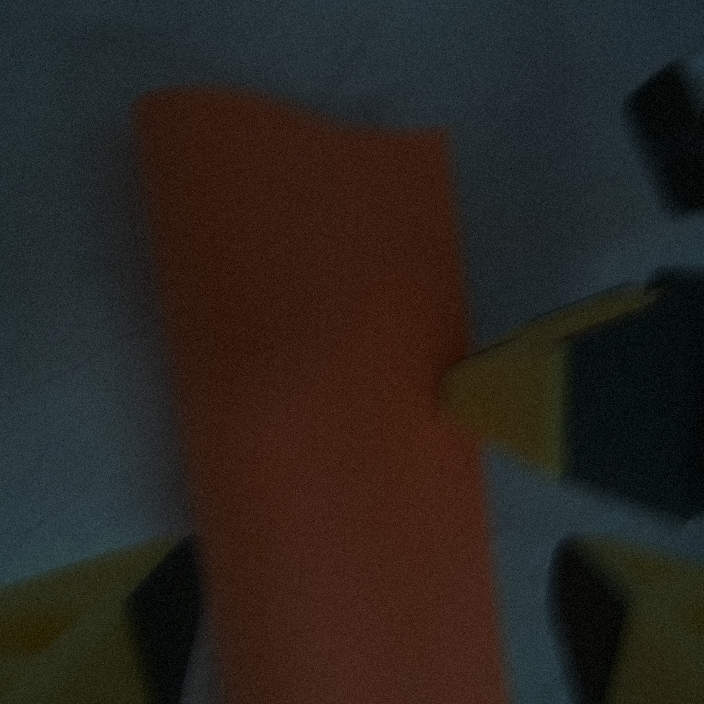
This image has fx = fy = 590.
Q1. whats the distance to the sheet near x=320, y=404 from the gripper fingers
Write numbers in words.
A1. Six centimetres

